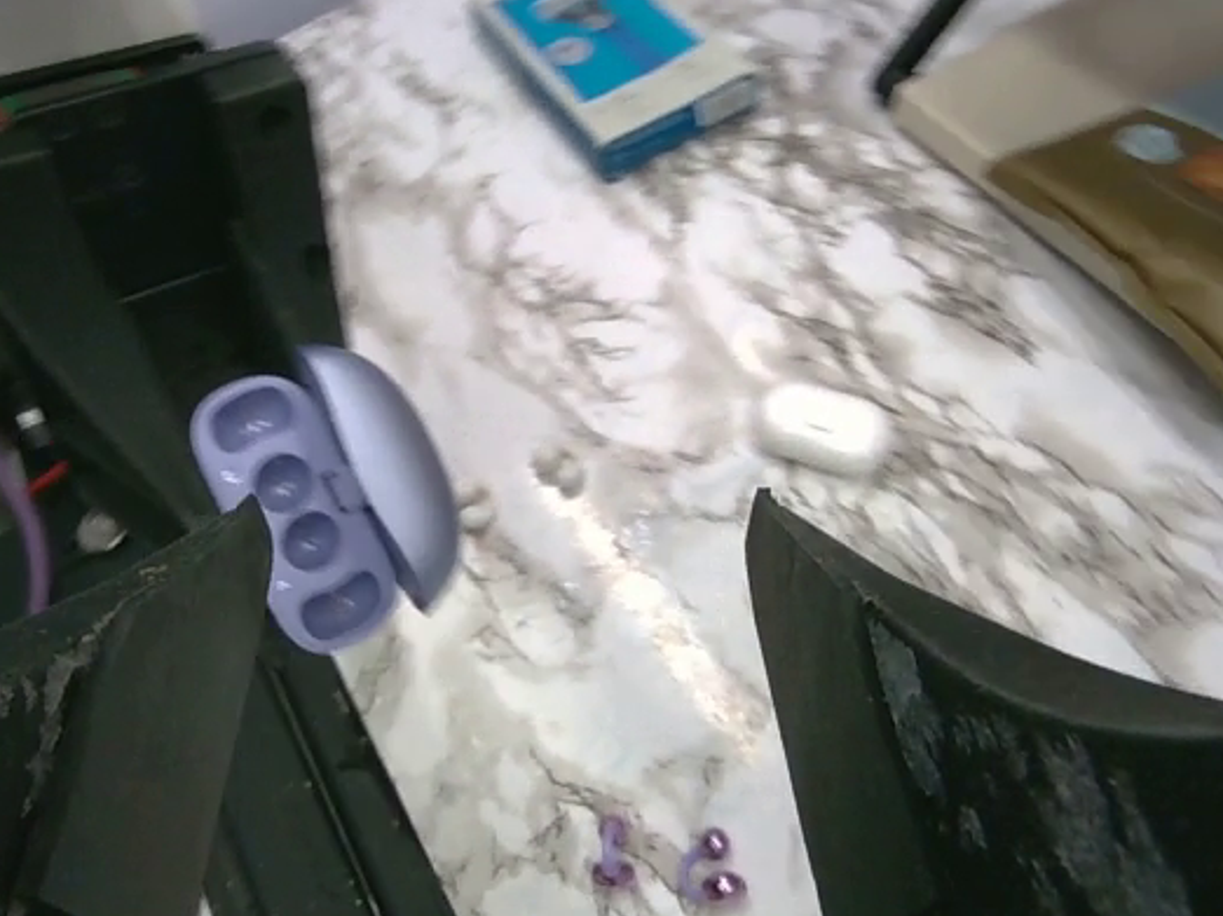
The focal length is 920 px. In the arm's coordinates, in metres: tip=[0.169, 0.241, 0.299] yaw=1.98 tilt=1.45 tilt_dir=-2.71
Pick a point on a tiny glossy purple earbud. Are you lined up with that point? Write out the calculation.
Tiny glossy purple earbud: pixel (612, 872)
Where the gripper would land if lowered straight down: (649, 818)
Offset right in the picture ≈ -0.015 m
Offset up in the picture ≈ -0.021 m
Picture right, in the arm's axes = (cos(yaw), sin(yaw)) = (cos(1.98), sin(1.98)) = (-0.398, 0.917)
Picture up, in the arm's axes = (-sin(yaw), cos(yaw)) = (-0.917, -0.398)
Move = offset right × picture right + offset up × picture up = -0.015 × (-0.398, 0.917) + (-0.021) × (-0.917, -0.398) = (0.025, -0.005) m
Goal = tip + move = (0.169, 0.241) + (0.025, -0.005) = (0.194, 0.236) m
Distance to move = √(0.025² + (-0.005)²) = 0.025 m
Lined up (within 0.02 m)? 0.025 ≥ 0.02, so no
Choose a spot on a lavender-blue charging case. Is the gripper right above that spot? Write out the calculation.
Lavender-blue charging case: pixel (336, 448)
Where the gripper would land if lowered straight down: (649, 818)
Offset right in the picture ≈ -0.046 m
Offset up in the picture ≈ 0.040 m
Picture right, in the arm's axes = (cos(yaw), sin(yaw)) = (cos(1.98), sin(1.98)) = (-0.398, 0.917)
Picture up, in the arm's axes = (-sin(yaw), cos(yaw)) = (-0.917, -0.398)
Move = offset right × picture right + offset up × picture up = -0.046 × (-0.398, 0.917) + 0.040 × (-0.917, -0.398) = (-0.018, -0.058) m
Goal = tip + move = (0.169, 0.241) + (-0.018, -0.058) = (0.151, 0.183) m
Distance to move = √((-0.018)² + (-0.058)²) = 0.061 m
Lined up (within 0.02 m)? 0.061 ≥ 0.02, so no
